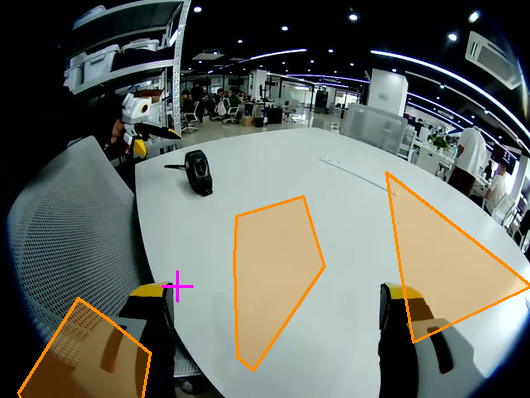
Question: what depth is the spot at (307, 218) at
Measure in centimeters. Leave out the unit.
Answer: 33.1

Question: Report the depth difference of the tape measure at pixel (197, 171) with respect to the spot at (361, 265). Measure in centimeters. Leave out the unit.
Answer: 12.6

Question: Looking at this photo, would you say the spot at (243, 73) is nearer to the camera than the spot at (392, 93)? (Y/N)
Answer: N

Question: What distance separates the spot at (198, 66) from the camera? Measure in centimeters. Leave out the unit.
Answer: 460.0

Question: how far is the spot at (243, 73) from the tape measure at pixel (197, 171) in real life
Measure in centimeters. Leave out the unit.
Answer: 695.3

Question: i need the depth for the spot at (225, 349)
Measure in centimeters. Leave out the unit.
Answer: 13.6

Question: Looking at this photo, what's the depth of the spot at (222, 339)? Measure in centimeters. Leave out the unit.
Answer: 14.6

